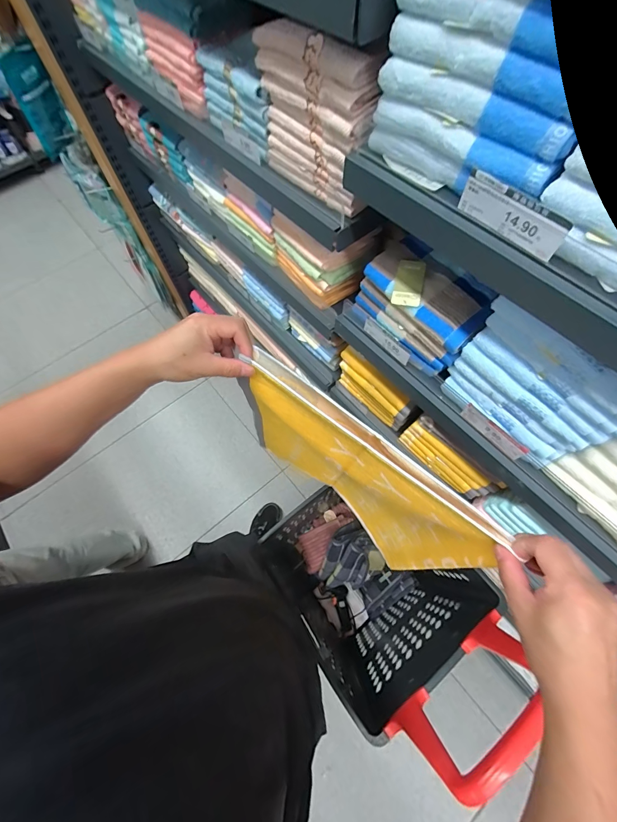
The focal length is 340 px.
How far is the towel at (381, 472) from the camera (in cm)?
51.0
